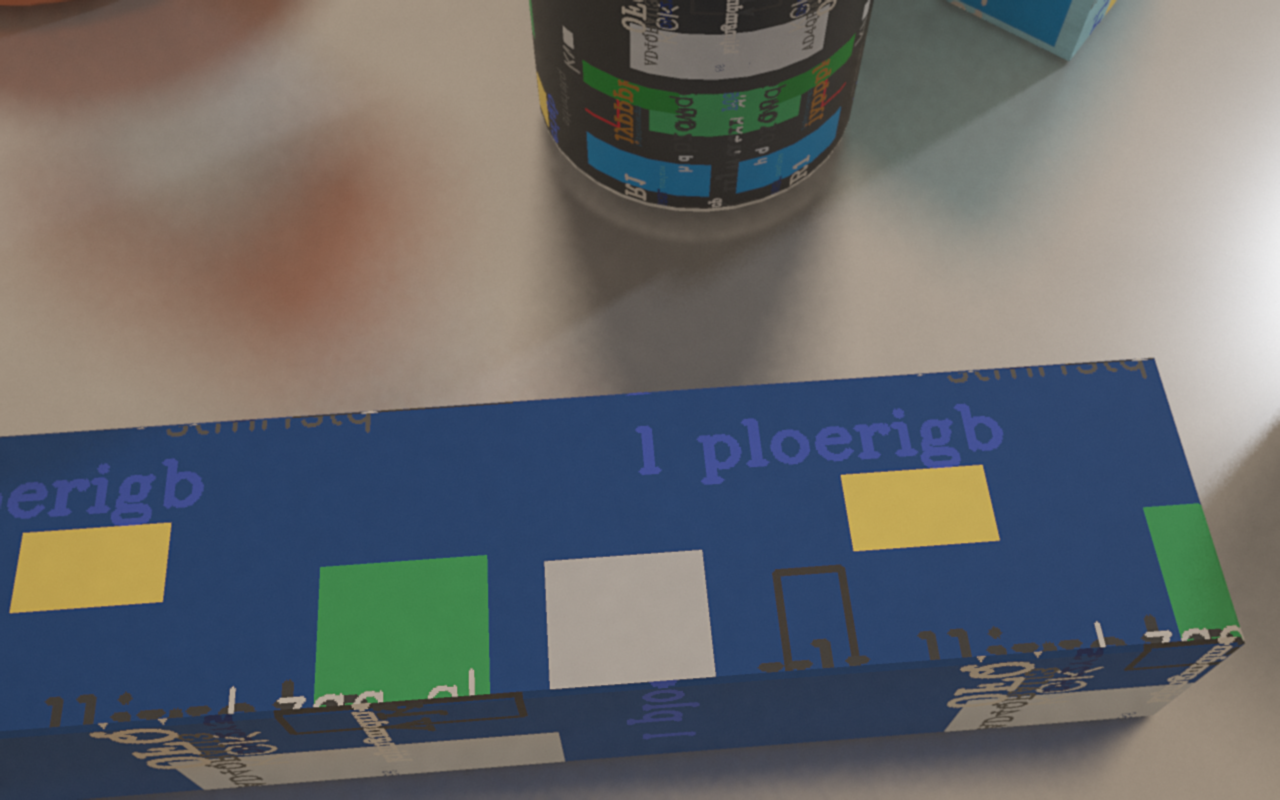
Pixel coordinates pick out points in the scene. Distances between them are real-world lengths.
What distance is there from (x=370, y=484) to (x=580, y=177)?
0.099 metres

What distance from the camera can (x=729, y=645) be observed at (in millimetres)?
175

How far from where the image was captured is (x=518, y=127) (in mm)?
270

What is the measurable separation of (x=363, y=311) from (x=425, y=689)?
0.097 metres

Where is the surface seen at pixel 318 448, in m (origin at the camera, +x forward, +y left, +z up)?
(0.190, 0.048, -0.007)

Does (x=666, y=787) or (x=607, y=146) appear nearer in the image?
(x=666, y=787)

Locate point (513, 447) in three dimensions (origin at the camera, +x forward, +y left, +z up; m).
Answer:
(0.190, 0.019, -0.007)

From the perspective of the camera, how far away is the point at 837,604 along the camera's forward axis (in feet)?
0.584

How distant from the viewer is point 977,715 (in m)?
0.199

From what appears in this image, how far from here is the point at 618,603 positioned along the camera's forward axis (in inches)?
7.01

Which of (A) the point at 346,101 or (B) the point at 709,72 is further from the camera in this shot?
(A) the point at 346,101

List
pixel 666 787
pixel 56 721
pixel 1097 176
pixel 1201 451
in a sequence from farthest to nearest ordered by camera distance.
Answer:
pixel 1097 176 → pixel 1201 451 → pixel 666 787 → pixel 56 721

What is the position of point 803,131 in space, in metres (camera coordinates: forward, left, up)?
(0.242, -0.031, 0.051)

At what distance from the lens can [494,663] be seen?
0.571 ft

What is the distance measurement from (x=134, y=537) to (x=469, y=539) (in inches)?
1.89

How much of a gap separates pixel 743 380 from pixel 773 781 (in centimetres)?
7.4

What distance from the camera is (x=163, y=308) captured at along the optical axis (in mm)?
248

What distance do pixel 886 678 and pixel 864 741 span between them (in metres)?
0.034

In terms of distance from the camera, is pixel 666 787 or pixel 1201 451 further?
pixel 1201 451

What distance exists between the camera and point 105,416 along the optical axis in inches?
9.29

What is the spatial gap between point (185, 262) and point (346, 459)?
8.7cm

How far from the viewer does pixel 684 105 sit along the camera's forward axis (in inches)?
8.94

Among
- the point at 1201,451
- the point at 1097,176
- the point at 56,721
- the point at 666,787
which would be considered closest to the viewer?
the point at 56,721
